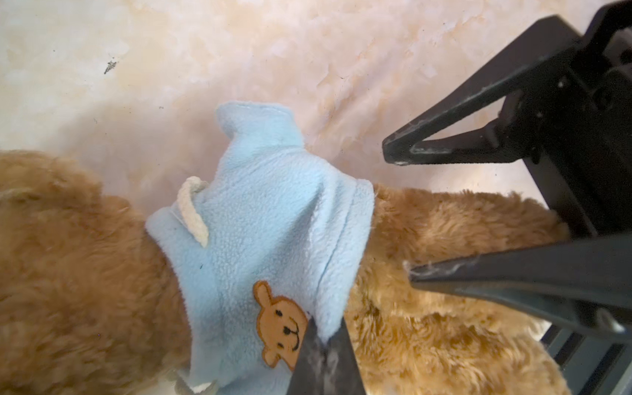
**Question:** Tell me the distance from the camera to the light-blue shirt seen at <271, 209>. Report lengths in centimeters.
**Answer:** 10.8 centimeters

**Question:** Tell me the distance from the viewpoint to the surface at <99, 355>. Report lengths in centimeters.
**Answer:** 10.5 centimeters

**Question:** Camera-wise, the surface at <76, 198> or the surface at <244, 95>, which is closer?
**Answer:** The surface at <76, 198>

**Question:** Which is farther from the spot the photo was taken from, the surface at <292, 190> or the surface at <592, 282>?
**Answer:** The surface at <292, 190>

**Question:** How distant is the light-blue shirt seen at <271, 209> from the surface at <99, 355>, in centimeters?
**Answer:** 8.8 centimeters

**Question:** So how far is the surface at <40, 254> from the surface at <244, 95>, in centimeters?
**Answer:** 16.9 centimeters

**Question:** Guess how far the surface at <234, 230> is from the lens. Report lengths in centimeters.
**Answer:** 10.9 centimeters

